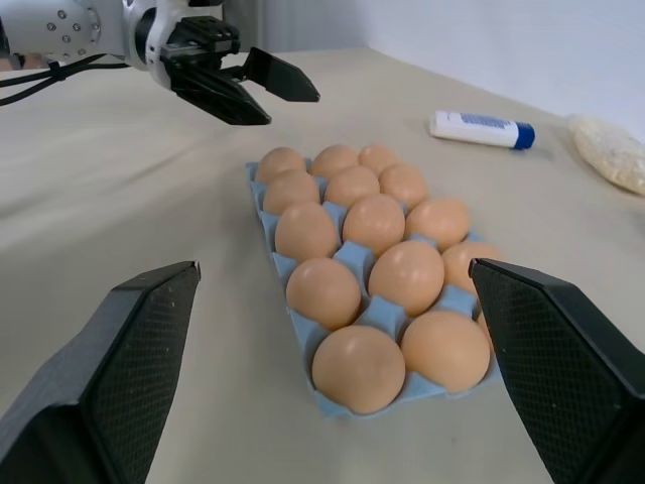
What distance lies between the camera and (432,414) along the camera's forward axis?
202 mm

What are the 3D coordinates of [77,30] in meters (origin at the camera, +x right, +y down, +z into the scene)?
(-0.174, -0.153, 0.287)

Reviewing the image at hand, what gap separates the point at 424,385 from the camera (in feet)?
0.604

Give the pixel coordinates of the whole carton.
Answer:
(300, 334)

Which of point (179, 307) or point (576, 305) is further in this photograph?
point (179, 307)

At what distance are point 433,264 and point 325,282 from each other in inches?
2.62

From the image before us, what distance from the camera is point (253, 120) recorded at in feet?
0.946

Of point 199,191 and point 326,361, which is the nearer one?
point 326,361

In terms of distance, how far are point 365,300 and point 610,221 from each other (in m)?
0.304

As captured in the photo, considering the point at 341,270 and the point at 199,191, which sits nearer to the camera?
the point at 341,270

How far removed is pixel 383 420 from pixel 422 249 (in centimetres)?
9.8

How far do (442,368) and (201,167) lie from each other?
310mm

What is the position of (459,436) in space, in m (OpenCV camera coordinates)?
(0.070, 0.096, 0.193)

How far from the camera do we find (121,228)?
317 millimetres

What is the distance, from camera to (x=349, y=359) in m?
0.180

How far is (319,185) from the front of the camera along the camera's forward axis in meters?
0.325

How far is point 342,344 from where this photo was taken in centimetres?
18.5

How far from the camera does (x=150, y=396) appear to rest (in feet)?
0.237
